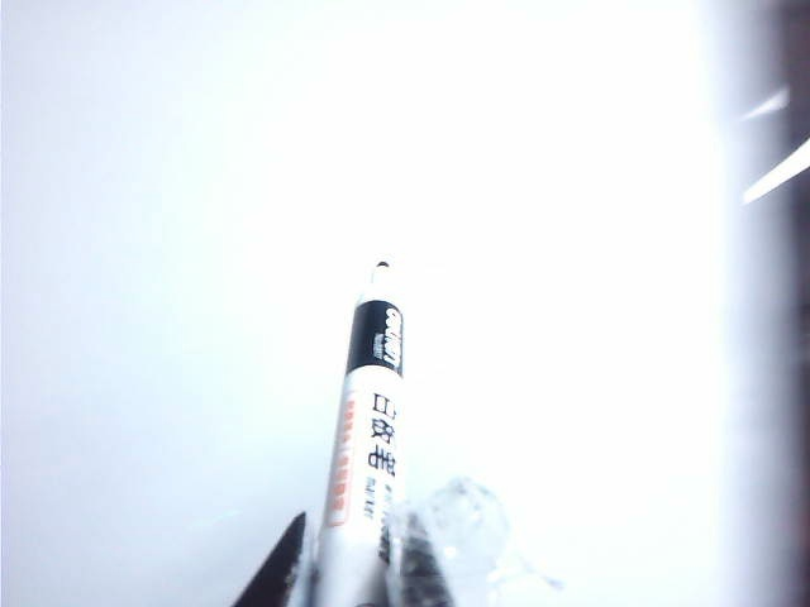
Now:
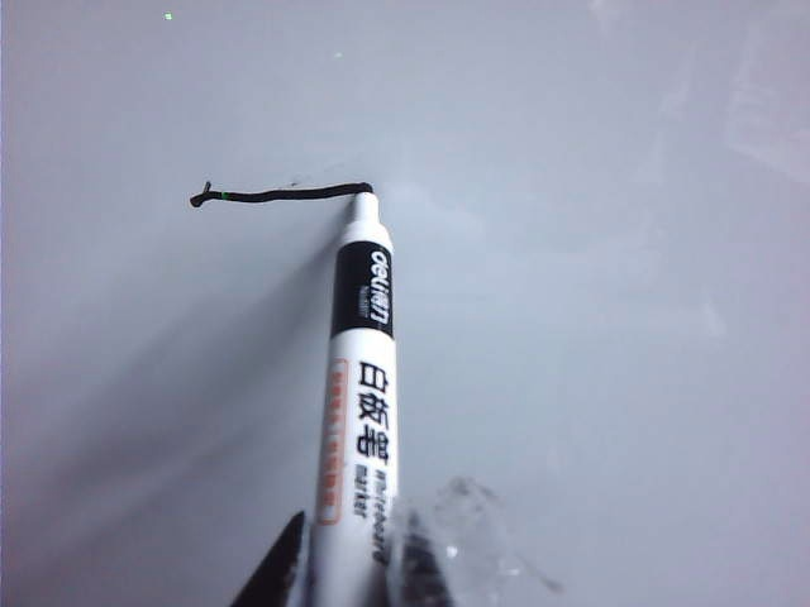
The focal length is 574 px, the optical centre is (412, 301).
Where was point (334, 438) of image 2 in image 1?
moved
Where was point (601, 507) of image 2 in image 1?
out of view
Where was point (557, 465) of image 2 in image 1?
out of view
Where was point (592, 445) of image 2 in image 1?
out of view
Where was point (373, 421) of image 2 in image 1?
moved
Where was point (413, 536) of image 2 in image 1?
moved
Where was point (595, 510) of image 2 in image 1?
out of view
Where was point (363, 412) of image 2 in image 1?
moved
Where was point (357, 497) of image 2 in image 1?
moved
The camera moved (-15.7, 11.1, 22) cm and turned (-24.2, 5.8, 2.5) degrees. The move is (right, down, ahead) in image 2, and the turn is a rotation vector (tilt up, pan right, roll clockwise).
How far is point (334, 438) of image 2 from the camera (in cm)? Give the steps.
In image 1: it moved, so can't triangulate
Depth ≈ 10.6 cm
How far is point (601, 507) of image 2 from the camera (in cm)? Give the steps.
In image 1: out of view, so can't triangulate
Depth ≈ 18.6 cm
